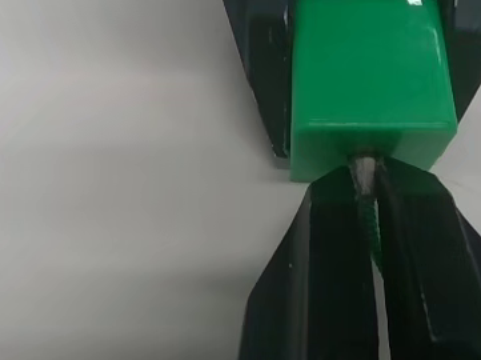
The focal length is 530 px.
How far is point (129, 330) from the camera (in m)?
0.097
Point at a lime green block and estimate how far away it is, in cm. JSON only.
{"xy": [371, 74], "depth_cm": 9.4}
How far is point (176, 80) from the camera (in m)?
0.121
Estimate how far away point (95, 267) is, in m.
0.103
